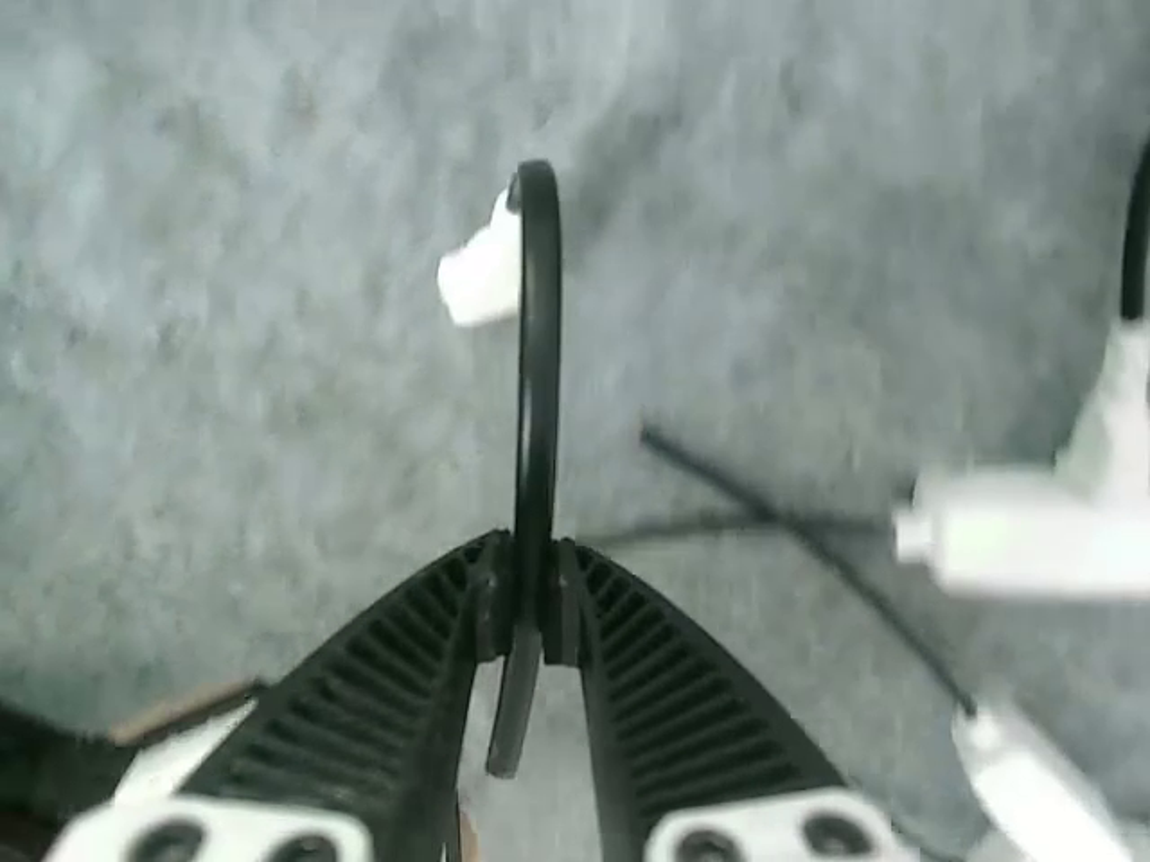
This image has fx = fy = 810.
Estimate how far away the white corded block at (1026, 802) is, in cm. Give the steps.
Actual size ≈ 2.9 cm
Edges: (998, 827), (1071, 764)
Size in the image = √((1071 − 998)² + (827 − 764)²) = 96 px
Depth = focal length × actual size / size in the image = 810 × 2.9 / 96 = 24.5 cm
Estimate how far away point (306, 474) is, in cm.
21.7
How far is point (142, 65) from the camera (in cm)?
17.4
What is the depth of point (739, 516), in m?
0.220
